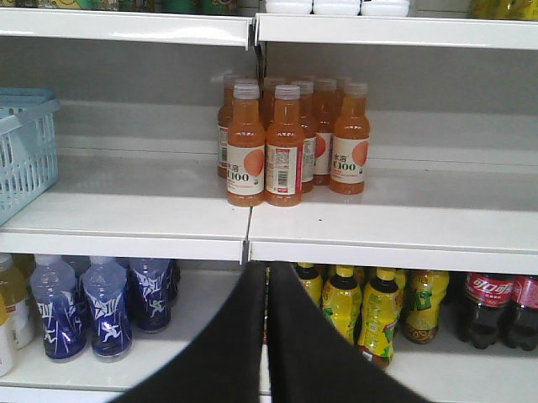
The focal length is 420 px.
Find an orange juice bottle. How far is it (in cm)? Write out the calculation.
Location: (284, 132)
Opposite edges: (283, 206), (287, 85)
Span in pixels = √((287 − 283)² + (206 − 85)²) = 121 px
Actual span ≈ 19.6 cm
Distance = focal length × actual span / span in pixels = 420 × 19.6 / 121 = 68.0 cm
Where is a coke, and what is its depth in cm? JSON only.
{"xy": [488, 290], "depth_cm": 76.5}
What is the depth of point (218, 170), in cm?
82.1
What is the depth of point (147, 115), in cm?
87.9
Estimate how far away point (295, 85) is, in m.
0.681
